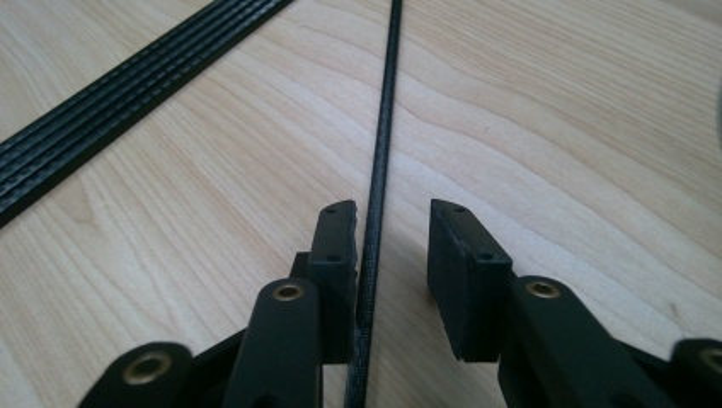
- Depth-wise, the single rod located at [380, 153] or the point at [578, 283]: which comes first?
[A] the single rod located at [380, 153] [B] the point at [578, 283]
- B
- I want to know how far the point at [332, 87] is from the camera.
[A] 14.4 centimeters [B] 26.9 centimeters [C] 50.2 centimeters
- A
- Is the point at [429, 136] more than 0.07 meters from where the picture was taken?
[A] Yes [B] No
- A
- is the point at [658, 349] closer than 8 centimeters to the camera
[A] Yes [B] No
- B
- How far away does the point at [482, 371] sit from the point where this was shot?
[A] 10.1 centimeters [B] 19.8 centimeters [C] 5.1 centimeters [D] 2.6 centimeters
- A
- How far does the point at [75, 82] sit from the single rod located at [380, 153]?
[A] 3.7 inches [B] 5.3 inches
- B
